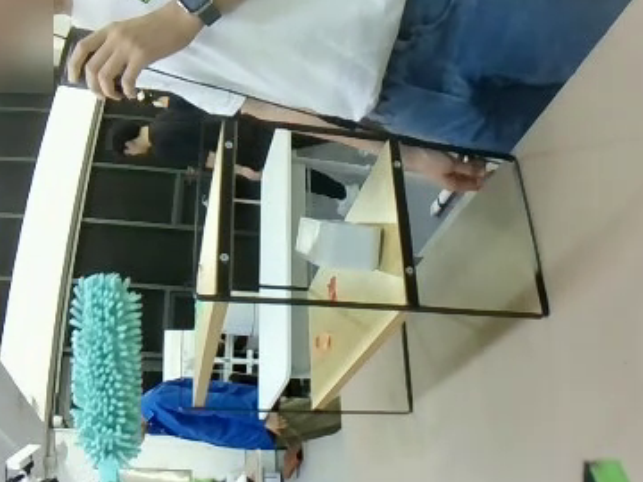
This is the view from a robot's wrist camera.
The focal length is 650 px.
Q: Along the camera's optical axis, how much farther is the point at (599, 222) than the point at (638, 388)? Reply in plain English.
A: Compared with the point at (638, 388), the point at (599, 222) is farther from the lens by 8.1cm.
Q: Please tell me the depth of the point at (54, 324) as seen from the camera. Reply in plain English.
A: The camera depth at the point at (54, 324) is 535.5cm.
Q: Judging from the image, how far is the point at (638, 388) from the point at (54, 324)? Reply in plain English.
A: Going straight from the point at (638, 388) to the point at (54, 324) covers 558.1cm.
